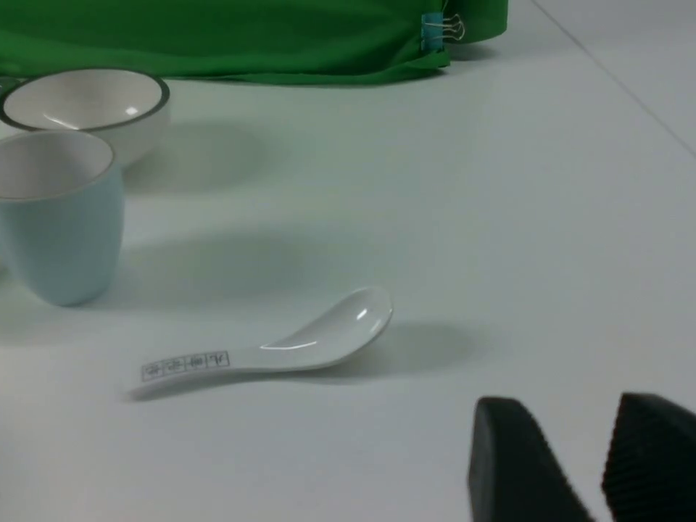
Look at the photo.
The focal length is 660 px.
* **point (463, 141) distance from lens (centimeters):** 53.9
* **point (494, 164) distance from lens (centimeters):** 50.7
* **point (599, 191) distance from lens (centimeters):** 47.8
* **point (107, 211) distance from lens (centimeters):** 32.8
